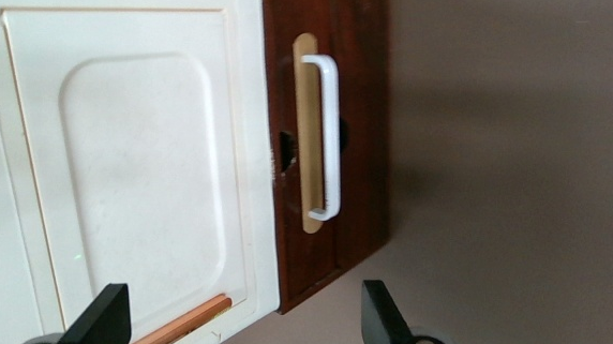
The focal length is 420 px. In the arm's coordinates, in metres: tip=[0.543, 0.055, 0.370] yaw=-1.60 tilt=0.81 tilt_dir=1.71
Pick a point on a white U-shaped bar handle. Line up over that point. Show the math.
White U-shaped bar handle: at (325, 136)
Spot straight below the gripper: (525, 114)
Error right in the image ≈ -0.134 m
Error up in the image ≈ -0.019 m
Image right, in the arm's axes = (cos(yaw), sin(yaw)) = (cos(-1.60), sin(-1.60)) = (-0.029, -1.000)
Image up, in the arm's axes = (-sin(yaw), cos(yaw)) = (1.000, -0.029)
Move = error right × image right + error up × image up = -0.134 × (-0.029, -1.000) + (-0.019) × (1.000, -0.029) = (-0.015, 0.135) m
New position = tip + move = (0.543, 0.055) + (-0.015, 0.135) = (0.528, 0.190) m
Distance to move = √((-0.015)² + 0.135²) = 0.136 m
Lined up already (within 0.02 m)? 0.136 ≥ 0.02, so no
